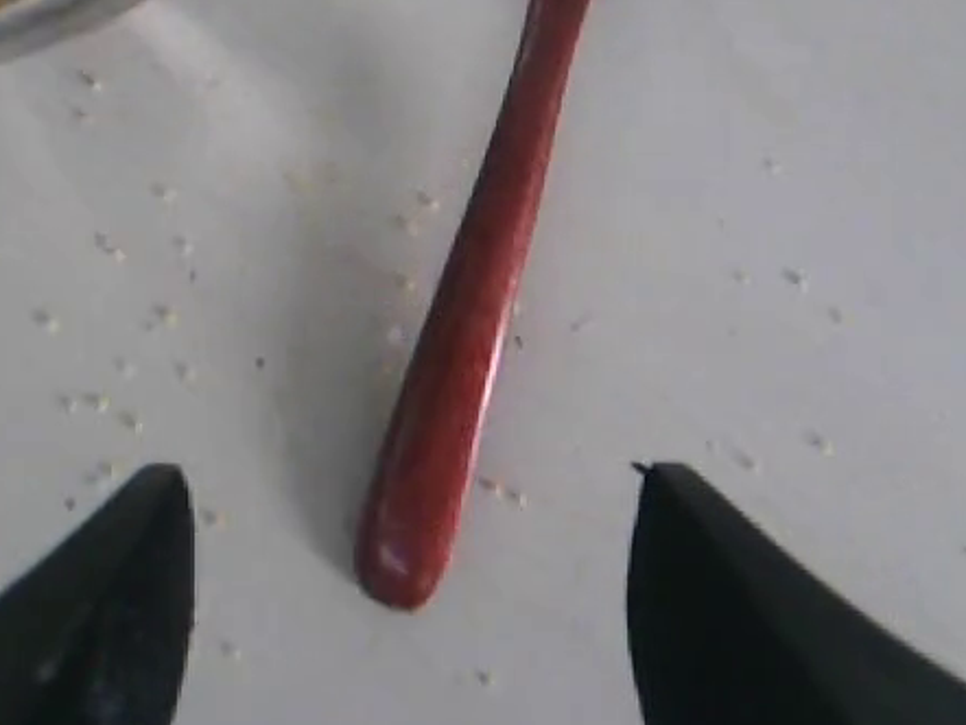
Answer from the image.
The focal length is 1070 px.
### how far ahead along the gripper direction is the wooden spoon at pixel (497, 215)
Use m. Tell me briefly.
0.065 m from the fingertips.

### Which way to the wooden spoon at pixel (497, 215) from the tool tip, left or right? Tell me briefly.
Right, judging by the image.

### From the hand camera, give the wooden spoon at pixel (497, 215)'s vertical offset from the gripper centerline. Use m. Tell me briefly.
0.017 m up relative to the gripper axis.

